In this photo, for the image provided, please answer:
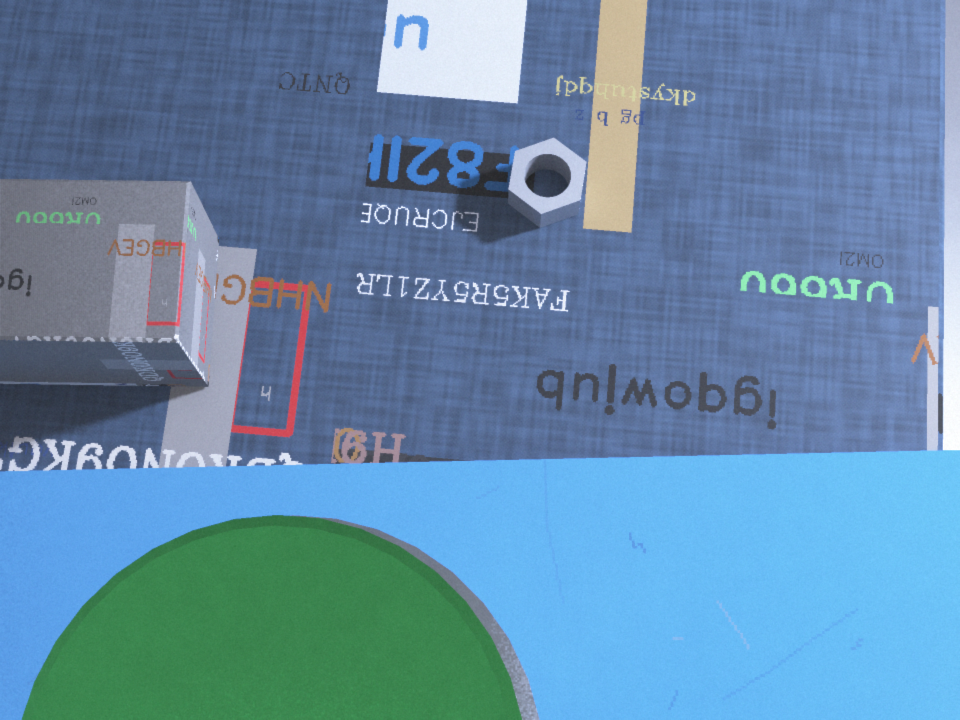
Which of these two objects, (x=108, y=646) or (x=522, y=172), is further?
(x=522, y=172)

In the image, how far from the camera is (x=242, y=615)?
0.218 metres

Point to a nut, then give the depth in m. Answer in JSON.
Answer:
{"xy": [550, 160], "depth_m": 0.399}

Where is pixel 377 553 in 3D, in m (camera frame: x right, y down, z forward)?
(-0.015, 0.029, 0.220)

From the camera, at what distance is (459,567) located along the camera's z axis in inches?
14.62

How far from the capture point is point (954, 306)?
1.342m

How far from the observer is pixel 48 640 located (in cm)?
36.7

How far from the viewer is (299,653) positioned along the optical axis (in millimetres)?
216

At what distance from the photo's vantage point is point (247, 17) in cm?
41.8

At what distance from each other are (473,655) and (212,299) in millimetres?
197

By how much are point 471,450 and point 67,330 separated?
0.105 meters

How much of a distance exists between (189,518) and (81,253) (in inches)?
2.84

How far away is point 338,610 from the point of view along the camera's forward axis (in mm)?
218

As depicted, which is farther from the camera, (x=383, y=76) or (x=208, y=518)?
(x=383, y=76)

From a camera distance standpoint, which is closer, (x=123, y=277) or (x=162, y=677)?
(x=162, y=677)

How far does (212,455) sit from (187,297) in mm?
46

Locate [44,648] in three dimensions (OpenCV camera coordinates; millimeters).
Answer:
(-108, 71, 366)

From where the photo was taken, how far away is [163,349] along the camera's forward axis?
1.165ft
